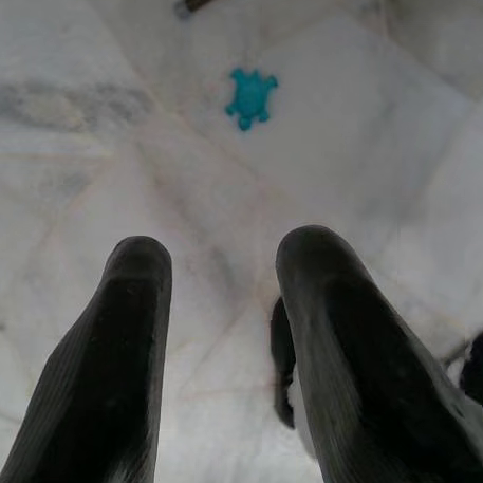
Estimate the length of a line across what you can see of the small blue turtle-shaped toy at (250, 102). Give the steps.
True size ≈ 9.4 cm
Edge pixels: (246, 130), (255, 70)
Size in the image = √((255 - 246)² + (130 - 70)²) = 61 px
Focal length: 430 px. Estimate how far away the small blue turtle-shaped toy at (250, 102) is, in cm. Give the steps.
Distance from the camera = focal length × true size / size in the image = 430 × 9.4 / 61 = 66.3 cm
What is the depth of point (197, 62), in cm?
67.1
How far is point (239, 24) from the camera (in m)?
0.669
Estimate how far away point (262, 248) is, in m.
0.654
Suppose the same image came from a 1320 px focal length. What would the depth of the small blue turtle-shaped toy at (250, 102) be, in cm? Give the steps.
Distance from the camera = focal length × true size / size in the image = 1320 × 9.4 / 61 = 203.4 cm
